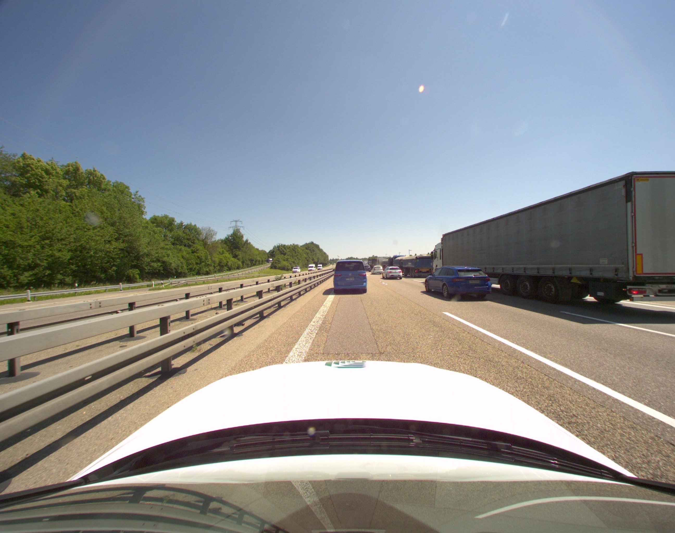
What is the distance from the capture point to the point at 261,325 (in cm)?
664

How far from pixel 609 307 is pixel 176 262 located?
6320 cm

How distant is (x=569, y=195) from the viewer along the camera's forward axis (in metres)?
8.77

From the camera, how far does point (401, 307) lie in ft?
30.0

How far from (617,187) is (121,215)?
50407 millimetres

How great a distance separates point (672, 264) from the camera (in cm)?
668

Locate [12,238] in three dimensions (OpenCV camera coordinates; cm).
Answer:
(-3206, -259, 2457)

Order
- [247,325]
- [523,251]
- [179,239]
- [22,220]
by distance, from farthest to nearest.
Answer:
1. [179,239]
2. [22,220]
3. [523,251]
4. [247,325]

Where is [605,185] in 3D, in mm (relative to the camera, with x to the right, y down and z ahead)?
(7835, -2343, 7511)

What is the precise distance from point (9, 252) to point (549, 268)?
1724 inches

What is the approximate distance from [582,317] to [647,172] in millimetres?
4190

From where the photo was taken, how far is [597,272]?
7.81 meters

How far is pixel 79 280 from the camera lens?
108 ft

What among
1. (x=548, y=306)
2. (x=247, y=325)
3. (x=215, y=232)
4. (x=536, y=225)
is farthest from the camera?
(x=215, y=232)

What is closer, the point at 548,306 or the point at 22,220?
the point at 548,306

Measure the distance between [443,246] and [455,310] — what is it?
13505 mm

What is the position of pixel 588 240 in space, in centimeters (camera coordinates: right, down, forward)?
(786, -79, 805)

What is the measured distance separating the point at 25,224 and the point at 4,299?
9.62 meters

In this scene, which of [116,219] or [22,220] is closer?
[22,220]

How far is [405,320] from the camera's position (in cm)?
708

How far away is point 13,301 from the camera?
2211 centimetres

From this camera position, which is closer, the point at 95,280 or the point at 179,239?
the point at 95,280

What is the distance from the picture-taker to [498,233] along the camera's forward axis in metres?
12.9
